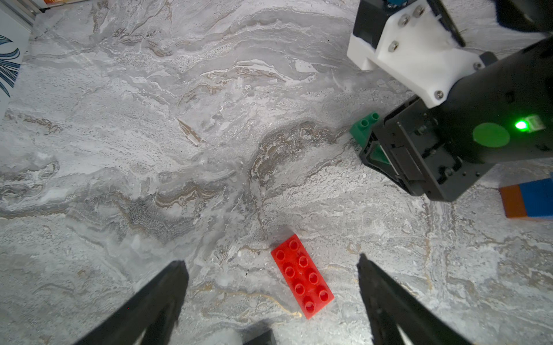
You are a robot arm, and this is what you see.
(1) Ignore everything else; how wide is the red lego brick located at column 302, row 276 in centimeters?
Solution: 3.1
